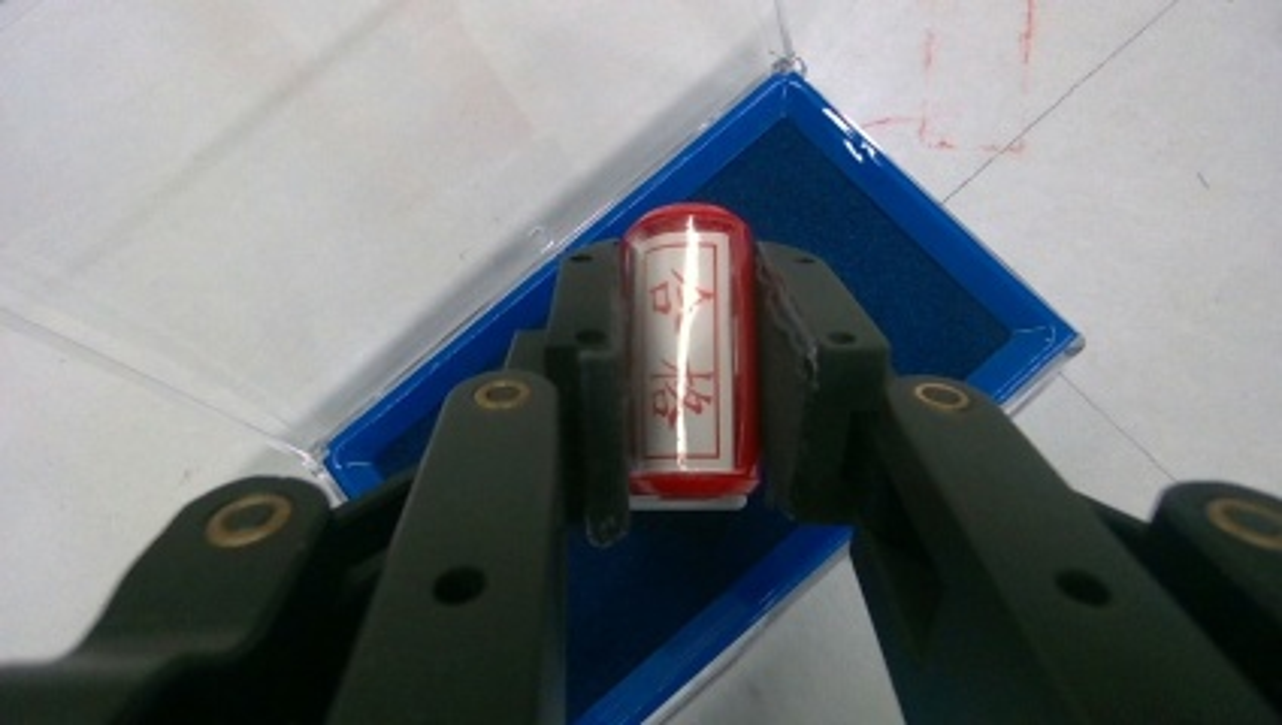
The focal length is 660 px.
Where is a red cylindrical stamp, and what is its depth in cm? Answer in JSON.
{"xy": [687, 246], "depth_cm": 10.5}
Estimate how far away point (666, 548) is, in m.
0.129
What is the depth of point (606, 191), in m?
0.160
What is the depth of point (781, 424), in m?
0.094
